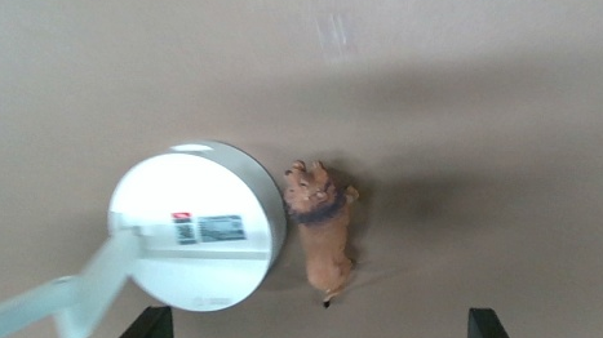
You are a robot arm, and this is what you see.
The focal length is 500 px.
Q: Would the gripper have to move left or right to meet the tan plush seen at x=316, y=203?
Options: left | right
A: left
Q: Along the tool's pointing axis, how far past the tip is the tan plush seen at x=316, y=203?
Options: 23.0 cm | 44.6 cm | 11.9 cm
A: 11.9 cm
